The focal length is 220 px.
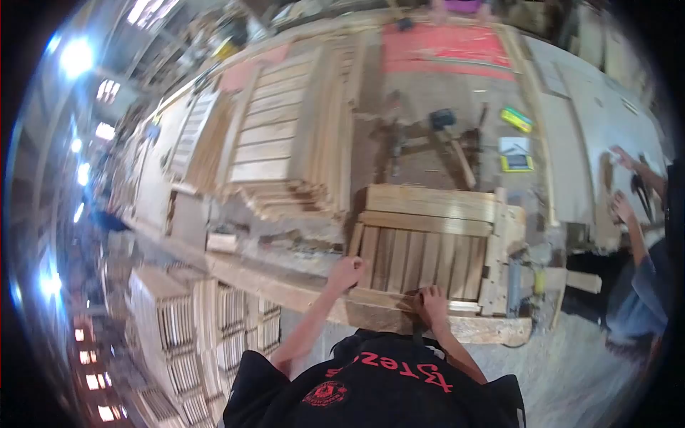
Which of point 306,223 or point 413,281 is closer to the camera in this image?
point 413,281

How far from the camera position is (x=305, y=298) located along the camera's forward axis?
0.773 meters

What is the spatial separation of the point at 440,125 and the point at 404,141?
14.7 centimetres

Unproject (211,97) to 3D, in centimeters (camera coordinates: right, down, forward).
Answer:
(-63.6, -54.9, 76.5)

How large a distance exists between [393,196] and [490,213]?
328mm

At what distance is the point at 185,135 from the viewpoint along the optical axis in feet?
2.613

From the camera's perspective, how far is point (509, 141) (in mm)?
591

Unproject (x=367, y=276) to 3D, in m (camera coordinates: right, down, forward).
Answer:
(0.066, 0.203, 0.721)

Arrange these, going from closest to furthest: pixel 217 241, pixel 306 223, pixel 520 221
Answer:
pixel 520 221 < pixel 306 223 < pixel 217 241

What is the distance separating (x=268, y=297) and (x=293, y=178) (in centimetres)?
58.8

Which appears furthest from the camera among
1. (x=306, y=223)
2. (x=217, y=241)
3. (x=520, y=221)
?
(x=217, y=241)

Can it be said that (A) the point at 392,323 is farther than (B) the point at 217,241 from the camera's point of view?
No

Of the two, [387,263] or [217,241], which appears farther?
[217,241]

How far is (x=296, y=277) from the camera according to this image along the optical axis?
81.1 centimetres

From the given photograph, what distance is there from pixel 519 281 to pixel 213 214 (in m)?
1.410

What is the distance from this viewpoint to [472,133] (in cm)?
64.3

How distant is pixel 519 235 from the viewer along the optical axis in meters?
0.548

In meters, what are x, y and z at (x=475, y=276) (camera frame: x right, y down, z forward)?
(0.402, 0.191, 0.592)

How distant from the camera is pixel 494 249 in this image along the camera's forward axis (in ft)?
1.890

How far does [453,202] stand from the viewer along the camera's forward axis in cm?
63.8

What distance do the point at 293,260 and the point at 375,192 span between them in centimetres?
41.8

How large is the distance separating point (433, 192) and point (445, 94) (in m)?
0.410

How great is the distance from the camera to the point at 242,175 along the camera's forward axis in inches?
19.89
